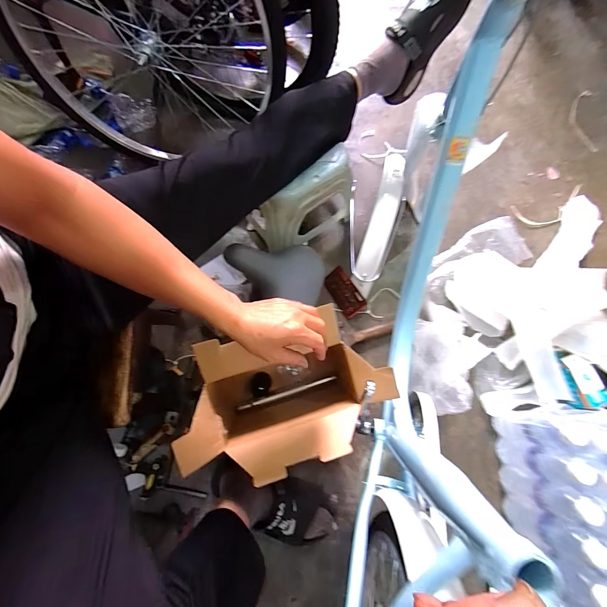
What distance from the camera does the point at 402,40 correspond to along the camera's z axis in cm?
63.2

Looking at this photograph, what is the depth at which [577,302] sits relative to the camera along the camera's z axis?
73.8cm

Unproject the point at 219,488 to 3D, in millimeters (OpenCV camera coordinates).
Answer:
(-177, 389, 631)

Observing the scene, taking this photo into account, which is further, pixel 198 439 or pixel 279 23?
pixel 279 23

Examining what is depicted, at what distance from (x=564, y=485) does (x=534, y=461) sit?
0.191 feet

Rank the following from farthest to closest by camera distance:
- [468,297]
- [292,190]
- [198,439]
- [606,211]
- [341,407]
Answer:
[606,211] > [468,297] > [292,190] > [341,407] > [198,439]

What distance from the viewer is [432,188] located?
1.615 feet

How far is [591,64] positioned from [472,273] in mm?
1052

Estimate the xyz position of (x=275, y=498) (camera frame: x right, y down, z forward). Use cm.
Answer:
(-5.5, 38.7, 59.7)

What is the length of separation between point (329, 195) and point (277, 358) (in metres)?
0.442

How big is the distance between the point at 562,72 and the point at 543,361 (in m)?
1.114

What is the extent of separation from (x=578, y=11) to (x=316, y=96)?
4.816 feet

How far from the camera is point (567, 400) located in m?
0.716

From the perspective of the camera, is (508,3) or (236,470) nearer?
(508,3)

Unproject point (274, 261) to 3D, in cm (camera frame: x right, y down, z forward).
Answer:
(-6.7, -9.6, 69.2)

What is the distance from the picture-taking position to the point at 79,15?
2.362 ft

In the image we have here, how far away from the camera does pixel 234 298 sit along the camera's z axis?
413 millimetres

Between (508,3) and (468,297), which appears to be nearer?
(508,3)

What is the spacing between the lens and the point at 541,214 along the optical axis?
2.987ft

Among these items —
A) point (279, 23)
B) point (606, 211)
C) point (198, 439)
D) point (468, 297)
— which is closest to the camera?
point (198, 439)

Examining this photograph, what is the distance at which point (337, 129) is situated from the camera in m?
0.654

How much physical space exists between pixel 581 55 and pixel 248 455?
1.751 meters

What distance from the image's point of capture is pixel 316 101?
605 millimetres
